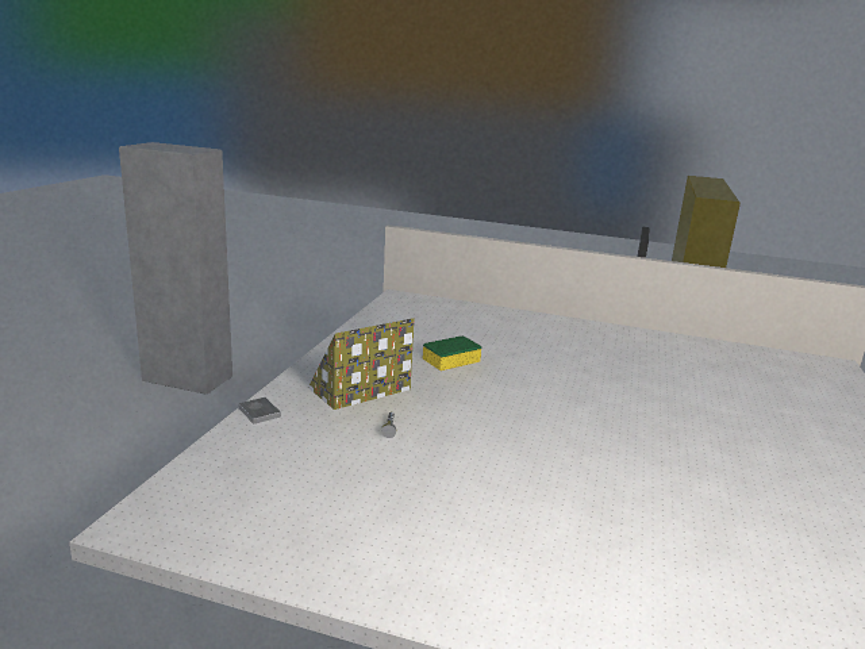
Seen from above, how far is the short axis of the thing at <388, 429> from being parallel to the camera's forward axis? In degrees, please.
89°
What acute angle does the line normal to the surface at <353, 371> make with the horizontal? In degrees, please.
0°
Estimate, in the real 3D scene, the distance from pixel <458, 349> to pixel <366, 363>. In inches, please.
10 in
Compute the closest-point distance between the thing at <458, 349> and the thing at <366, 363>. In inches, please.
4 in
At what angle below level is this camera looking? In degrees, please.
21°
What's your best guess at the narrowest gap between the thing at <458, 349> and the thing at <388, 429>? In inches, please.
9 in
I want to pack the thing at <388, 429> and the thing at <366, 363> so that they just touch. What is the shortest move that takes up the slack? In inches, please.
3 in
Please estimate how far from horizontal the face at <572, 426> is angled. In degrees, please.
0°
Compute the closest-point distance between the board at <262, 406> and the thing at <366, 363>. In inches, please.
3 in
